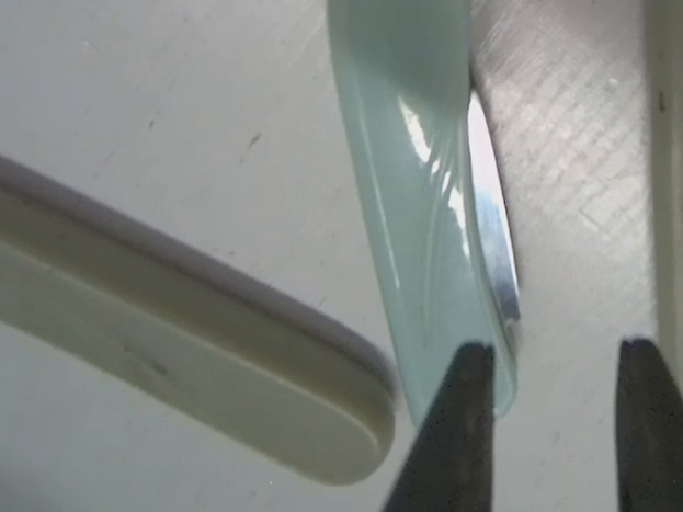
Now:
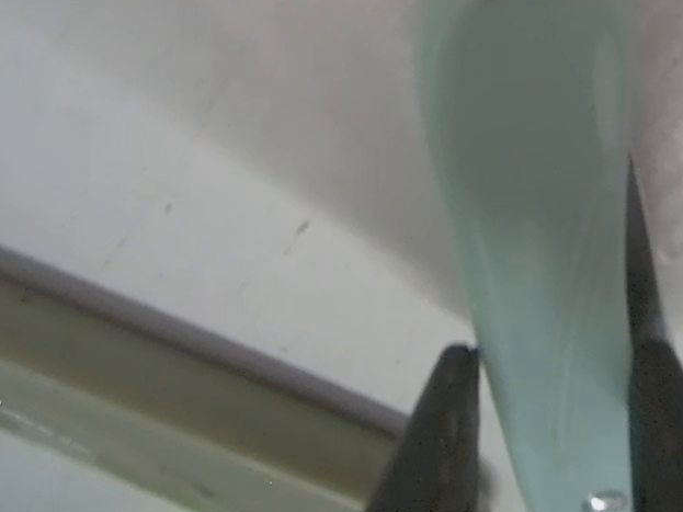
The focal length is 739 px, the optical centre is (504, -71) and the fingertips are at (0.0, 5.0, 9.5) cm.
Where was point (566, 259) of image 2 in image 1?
[426, 156]
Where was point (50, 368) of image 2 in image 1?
[45, 254]
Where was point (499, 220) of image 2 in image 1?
[378, 126]
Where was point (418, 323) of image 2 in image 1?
[338, 226]
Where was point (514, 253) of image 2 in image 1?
[389, 153]
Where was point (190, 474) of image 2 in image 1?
[149, 352]
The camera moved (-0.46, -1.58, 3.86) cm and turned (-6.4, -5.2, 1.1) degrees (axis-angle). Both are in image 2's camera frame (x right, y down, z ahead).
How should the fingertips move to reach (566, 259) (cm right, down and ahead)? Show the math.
In image 1: (426, 156)
Lens distortion: small
Without the rotation = (426, 156) rotated by (6.4, 5.2, -1.1) degrees = (498, 68)
Shift in y = 68 - 259 = -191 px
Pixels from centre = 68 - (-71) = 139 px
Depth = (focal length * move down - pixels from centre * move ahead) / shift = (739 * (-1.58) - 139 * 3.86) / (-191) = (-1167.62 - 536.54) / (-191) = -1704.16 / (-191) = 8.9 cm
Right of the camera ~ 0.7 cm
Down from the camera ~ 3.7 cm
From the fingertips = (right, down, depth) - fingertips = (0.7, 3.7, 8.9) - (0.0, 5.0, 9.5) = (0.7, -1.3, -0.6) cm
If I closed now, would that point be between the fingertips? maybe
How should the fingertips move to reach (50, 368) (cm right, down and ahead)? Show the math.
In image 1: (45, 254)
Lens distortion: small
Without the rotation = (45, 254) rotated by (6.4, 5.2, -1.1) degrees = (154, 154)
Shift in y = 154 - 368 = -214 px
Pixels from centre = 154 - (-71) = 225 px
Depth = (focal length * move down - pixels from centre * move ahead) / shift = (739 * (-1.58) - 225 * 3.86) / (-214) = (-1167.62 - 868.5) / (-214) = -2036.12 / (-214) = 9.5 cm
Right of the camera ~ -5.9 cm
Down from the camera ~ 5.3 cm
From the fingertips = (right, down, depth) - fingertips = (-5.9, 5.3, 9.5) - (0.0, 5.0, 9.5) = (-5.9, 0.3, 0.0) cm
If I closed now, would that point be between the fingertips? no
